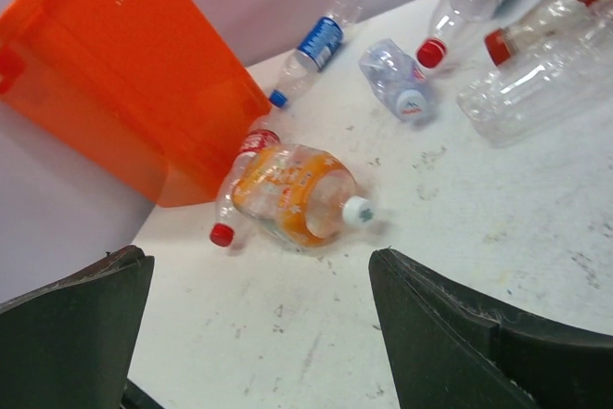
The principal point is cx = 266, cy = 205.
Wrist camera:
(1) Give me the signed offset of the blue-capped bottle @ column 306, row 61 from the camera along each of the axes x right, y down, z forward, in mm.
Solution: 68, -249, 697
